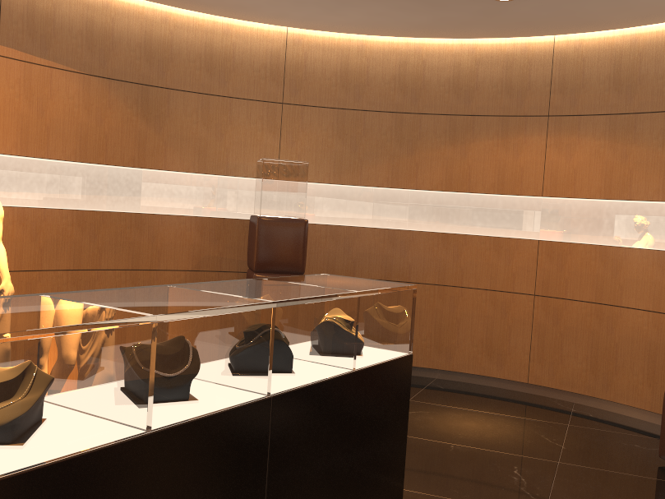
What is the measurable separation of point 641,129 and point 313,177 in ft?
9.98

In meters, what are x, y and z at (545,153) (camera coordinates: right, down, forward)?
(1.97, -0.89, 6.65)

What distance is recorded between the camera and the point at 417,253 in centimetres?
717

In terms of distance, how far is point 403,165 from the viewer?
7.16m

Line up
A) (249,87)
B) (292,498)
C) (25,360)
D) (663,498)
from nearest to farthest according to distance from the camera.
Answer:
1. (25,360)
2. (292,498)
3. (663,498)
4. (249,87)

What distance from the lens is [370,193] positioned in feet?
23.7

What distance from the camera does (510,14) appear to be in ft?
19.5

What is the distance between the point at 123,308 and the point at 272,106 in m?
4.93

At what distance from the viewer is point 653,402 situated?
19.5ft

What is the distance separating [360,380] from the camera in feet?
11.3

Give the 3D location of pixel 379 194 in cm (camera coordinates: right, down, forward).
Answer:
(47, -55, 721)

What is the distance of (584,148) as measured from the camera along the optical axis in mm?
6429

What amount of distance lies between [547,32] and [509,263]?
213 centimetres

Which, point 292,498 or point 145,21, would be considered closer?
point 292,498

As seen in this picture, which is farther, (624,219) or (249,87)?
(249,87)

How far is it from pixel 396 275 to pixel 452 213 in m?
0.83

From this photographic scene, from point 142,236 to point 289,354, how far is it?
4076 mm

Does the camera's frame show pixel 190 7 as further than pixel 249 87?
No

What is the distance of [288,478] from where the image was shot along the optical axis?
3.02m

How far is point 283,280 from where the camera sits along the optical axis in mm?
3668

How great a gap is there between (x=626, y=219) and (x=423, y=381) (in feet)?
7.96

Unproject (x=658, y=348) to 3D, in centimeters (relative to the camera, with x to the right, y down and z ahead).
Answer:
(270, 82, 592)

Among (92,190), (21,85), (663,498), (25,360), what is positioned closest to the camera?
(25,360)
